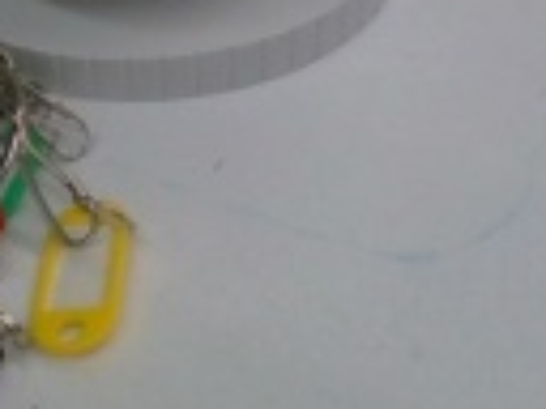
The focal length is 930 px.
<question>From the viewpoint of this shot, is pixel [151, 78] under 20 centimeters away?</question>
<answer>no</answer>
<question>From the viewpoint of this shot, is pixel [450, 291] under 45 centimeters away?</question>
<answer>yes</answer>
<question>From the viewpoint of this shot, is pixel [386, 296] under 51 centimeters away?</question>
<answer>yes</answer>
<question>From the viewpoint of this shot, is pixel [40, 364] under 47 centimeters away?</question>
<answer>yes</answer>
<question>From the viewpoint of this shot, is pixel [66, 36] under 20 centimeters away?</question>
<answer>no</answer>
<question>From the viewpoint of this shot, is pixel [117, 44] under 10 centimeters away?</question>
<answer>no</answer>
